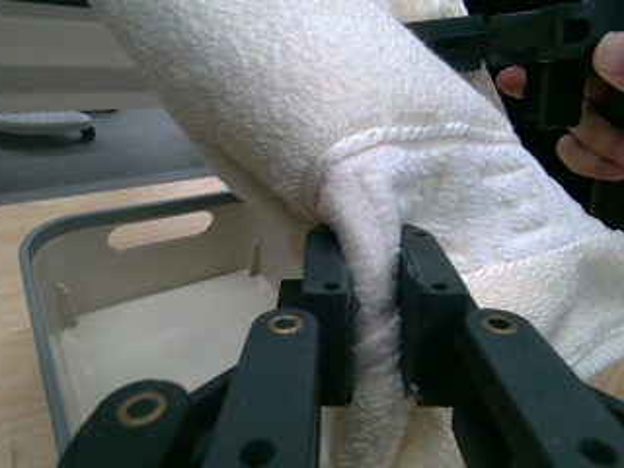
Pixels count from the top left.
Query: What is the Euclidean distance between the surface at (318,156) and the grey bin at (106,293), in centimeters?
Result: I'd say 30 centimeters.
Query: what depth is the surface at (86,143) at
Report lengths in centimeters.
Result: Roughly 175 centimeters from the viewpoint.
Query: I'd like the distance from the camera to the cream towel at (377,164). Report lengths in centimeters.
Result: About 10 centimeters from the camera.
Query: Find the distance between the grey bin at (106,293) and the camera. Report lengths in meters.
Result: The camera is 0.34 meters from the grey bin at (106,293).
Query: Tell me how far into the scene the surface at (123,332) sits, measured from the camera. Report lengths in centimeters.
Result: The camera is 33 centimeters from the surface at (123,332).
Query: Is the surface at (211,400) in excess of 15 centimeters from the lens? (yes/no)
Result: No
